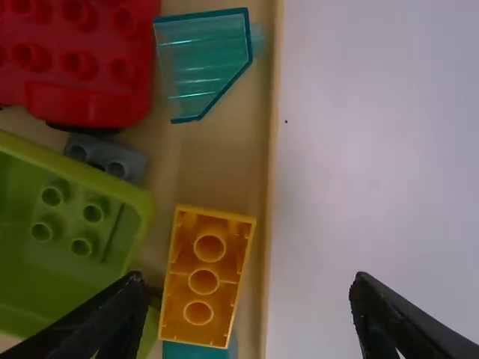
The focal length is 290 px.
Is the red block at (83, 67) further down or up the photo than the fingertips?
Up
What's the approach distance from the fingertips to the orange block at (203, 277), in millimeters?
Approximately 24 mm
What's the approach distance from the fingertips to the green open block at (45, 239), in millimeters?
Approximately 28 mm
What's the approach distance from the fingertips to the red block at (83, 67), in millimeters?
Approximately 31 mm
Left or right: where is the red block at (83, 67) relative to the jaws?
Left
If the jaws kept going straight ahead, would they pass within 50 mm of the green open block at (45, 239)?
No
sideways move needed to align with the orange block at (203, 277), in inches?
Left: 0.7 in
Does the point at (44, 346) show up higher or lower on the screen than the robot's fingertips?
Lower
